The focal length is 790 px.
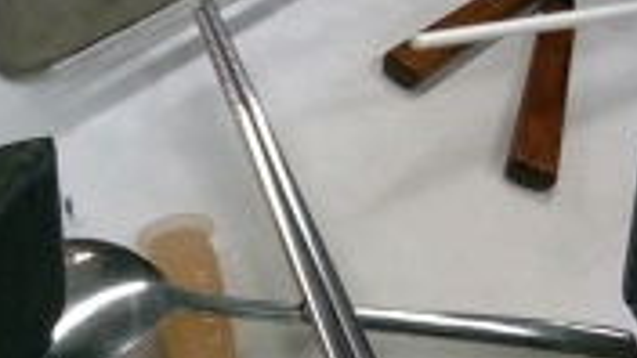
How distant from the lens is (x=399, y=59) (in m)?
0.275

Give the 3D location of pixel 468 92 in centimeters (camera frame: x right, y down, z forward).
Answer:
(5.4, -3.2, 28.7)

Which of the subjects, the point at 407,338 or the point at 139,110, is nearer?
the point at 407,338

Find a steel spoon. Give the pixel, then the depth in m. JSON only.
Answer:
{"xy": [117, 298], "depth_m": 0.187}

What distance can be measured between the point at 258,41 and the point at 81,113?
0.071 meters

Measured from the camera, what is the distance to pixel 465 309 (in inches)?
8.98

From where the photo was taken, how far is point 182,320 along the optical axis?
19.1 centimetres

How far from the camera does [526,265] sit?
0.242 m

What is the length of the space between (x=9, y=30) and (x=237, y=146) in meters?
0.077

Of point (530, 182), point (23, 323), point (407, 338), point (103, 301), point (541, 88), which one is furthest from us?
point (541, 88)

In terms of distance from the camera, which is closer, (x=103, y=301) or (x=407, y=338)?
(x=103, y=301)

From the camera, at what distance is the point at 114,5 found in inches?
9.96

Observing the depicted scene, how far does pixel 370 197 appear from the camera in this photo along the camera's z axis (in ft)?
0.807

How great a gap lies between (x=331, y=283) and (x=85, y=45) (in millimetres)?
121

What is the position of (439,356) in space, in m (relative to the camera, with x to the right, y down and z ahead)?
(0.032, 0.047, 0.216)

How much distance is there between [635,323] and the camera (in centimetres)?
23.7

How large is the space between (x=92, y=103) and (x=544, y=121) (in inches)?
5.96

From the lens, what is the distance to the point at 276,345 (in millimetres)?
208
